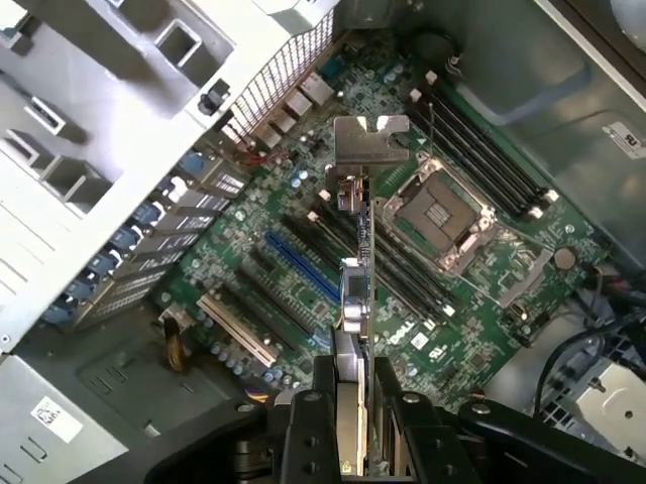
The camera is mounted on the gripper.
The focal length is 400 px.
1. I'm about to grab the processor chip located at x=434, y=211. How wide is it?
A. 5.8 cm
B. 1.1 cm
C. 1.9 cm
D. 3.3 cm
A
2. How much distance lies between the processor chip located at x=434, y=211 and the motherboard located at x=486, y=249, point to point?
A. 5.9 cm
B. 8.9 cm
A
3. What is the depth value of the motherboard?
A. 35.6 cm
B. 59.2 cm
A
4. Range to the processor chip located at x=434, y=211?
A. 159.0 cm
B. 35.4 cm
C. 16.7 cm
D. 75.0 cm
B
